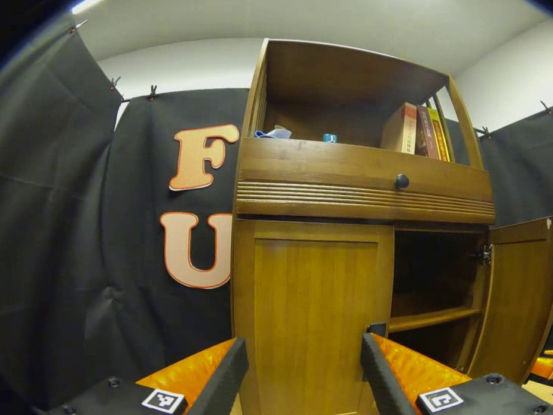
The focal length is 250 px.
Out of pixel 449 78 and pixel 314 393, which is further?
pixel 449 78

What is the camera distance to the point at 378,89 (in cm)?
72.3

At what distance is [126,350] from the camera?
2.235ft

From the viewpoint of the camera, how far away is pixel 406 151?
61.6cm

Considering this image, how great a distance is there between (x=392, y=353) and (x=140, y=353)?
1083mm

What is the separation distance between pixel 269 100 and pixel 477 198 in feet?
2.595

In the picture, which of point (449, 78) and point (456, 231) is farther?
point (449, 78)

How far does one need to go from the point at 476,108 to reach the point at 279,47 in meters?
1.923

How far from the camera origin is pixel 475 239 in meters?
0.450

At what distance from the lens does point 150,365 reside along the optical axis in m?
0.732

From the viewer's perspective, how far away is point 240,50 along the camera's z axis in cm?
143.2

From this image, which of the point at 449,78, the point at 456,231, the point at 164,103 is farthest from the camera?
the point at 164,103

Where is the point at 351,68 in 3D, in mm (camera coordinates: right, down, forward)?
(224, -521, 644)

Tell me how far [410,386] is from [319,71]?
33.93 inches

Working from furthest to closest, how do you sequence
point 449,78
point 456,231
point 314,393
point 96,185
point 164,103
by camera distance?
point 164,103, point 96,185, point 449,78, point 456,231, point 314,393

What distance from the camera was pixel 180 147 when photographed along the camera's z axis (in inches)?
38.60

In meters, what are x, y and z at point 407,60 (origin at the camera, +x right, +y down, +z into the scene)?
(0.394, -0.555, 0.558)

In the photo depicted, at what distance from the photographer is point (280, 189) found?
0.401 m

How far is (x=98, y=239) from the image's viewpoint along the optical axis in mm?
755

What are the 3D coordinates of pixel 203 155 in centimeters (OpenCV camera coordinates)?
(-30.8, -25.2, 97.6)

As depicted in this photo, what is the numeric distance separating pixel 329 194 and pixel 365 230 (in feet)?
0.315

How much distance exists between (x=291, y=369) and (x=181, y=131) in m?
1.084

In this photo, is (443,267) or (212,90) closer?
(443,267)
